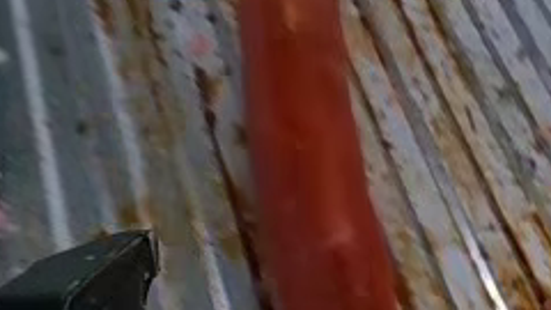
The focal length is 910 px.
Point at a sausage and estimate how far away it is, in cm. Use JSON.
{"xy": [320, 237], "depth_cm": 12.0}
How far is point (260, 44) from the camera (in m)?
0.138
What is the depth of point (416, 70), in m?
0.156
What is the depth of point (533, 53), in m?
0.158
